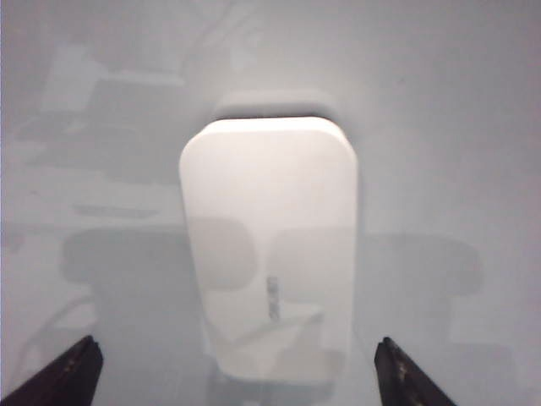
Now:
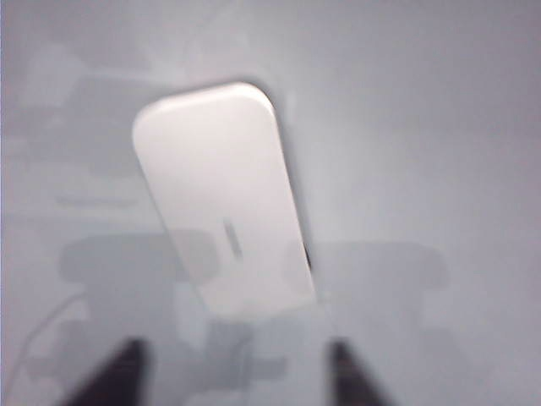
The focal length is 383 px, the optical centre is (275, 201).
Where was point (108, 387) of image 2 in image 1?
on the gripper
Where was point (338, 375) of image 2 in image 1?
on the gripper
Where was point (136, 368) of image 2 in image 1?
on the gripper
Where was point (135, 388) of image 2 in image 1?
on the gripper
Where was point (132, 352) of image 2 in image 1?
on the gripper
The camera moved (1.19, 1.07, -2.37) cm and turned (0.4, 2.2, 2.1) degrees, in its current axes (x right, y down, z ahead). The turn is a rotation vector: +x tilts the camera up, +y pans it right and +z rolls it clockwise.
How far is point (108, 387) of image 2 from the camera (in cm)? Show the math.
In image 1: it moves with the camera, so can't triangulate
Depth by eye ≈ 7.8 cm
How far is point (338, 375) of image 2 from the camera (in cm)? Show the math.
In image 1: it moves with the camera, so can't triangulate
Depth by eye ≈ 8.9 cm
